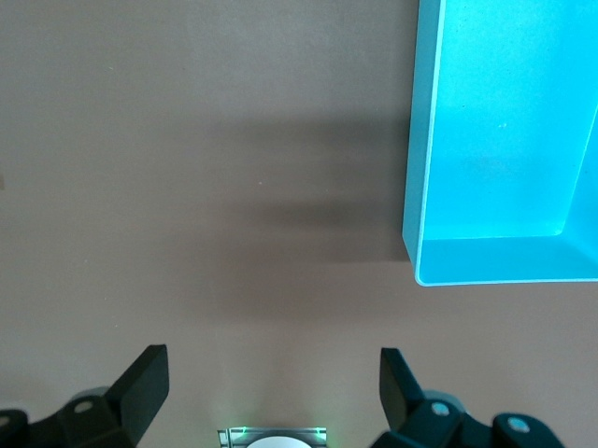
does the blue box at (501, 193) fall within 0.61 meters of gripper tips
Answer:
Yes.
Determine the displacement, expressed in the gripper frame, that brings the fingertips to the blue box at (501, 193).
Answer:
Right by 0.276 meters, up by 0.065 meters, forward by 0.314 meters.
